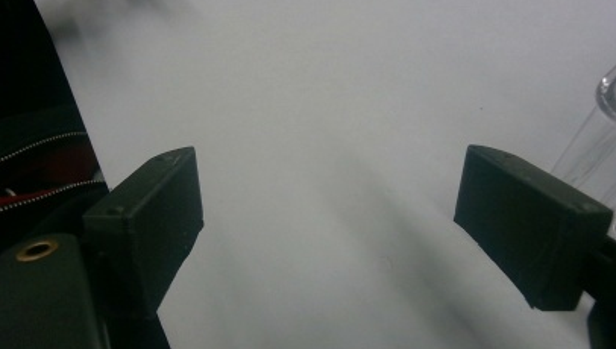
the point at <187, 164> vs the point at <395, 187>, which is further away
The point at <395, 187> is the farther one.
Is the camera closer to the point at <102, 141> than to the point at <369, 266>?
No
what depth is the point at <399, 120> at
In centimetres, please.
17 cm, roughly.
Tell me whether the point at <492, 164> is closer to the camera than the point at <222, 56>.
Yes
